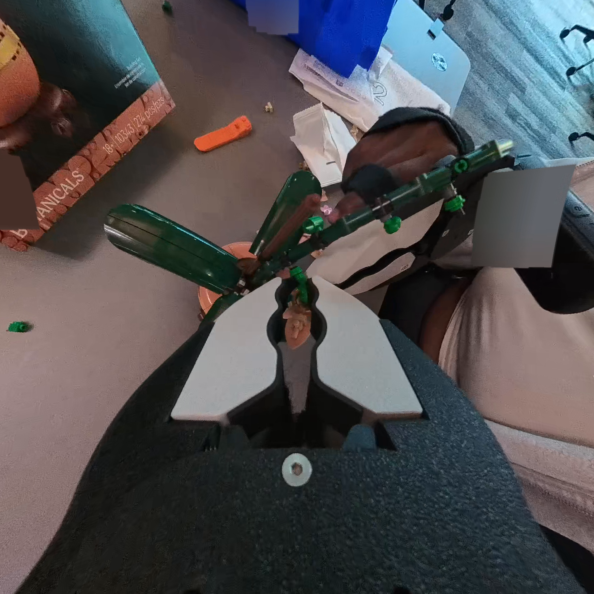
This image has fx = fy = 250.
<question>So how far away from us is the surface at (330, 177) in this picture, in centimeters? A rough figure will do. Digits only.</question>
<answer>32</answer>
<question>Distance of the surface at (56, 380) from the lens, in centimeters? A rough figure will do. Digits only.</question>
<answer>22</answer>
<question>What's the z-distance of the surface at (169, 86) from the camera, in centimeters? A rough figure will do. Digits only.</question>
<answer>29</answer>
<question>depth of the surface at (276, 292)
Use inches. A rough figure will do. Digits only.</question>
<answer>4</answer>
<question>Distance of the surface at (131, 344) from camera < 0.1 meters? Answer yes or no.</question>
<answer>No.</answer>
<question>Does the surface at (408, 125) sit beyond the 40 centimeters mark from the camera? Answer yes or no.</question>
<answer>No.</answer>
